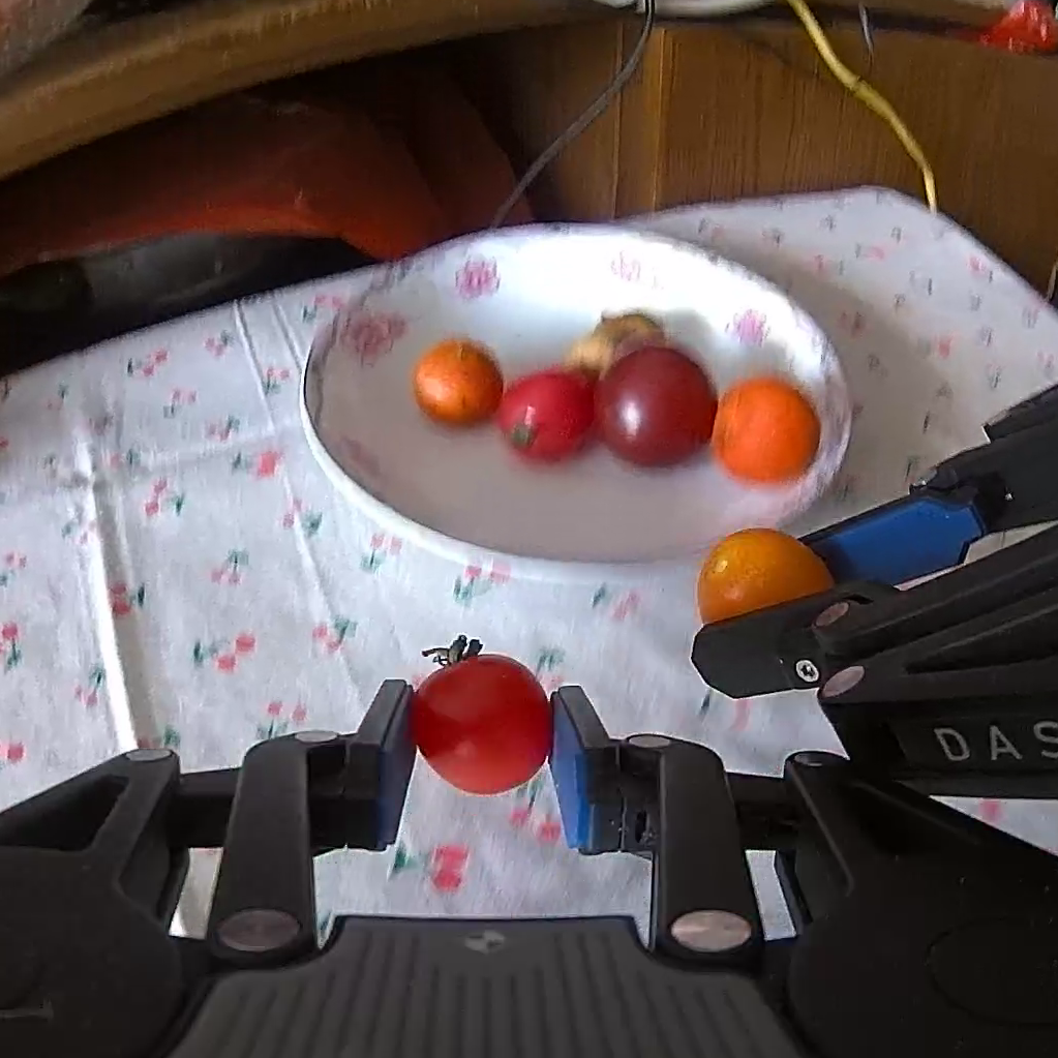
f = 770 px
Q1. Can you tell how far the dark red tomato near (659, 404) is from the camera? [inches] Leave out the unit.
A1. 8.9

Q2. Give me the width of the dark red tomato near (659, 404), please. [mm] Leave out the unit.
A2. 38

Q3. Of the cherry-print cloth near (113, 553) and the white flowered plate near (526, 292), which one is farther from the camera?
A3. white flowered plate

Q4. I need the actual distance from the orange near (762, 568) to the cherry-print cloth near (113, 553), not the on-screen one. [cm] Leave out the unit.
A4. 20.2

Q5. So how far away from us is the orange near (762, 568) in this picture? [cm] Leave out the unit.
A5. 16.1

